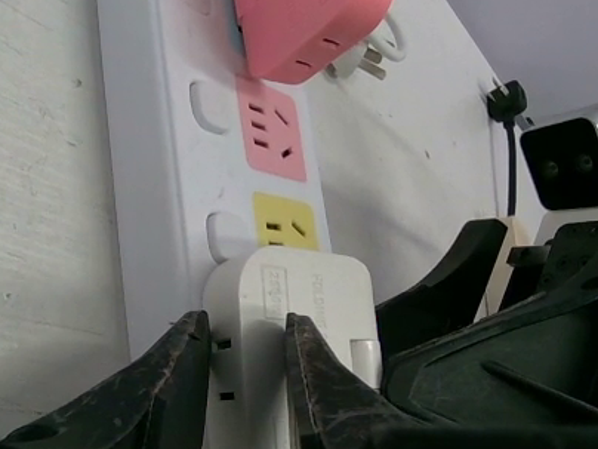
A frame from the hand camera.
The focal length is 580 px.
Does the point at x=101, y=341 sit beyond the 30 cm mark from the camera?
no
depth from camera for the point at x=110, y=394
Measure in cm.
about 8.9 cm
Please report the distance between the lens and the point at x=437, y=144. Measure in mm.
about 452 mm
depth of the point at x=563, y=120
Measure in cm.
about 26.6 cm
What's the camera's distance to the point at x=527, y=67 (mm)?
about 735 mm
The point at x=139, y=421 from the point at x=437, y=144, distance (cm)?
about 40.5 cm
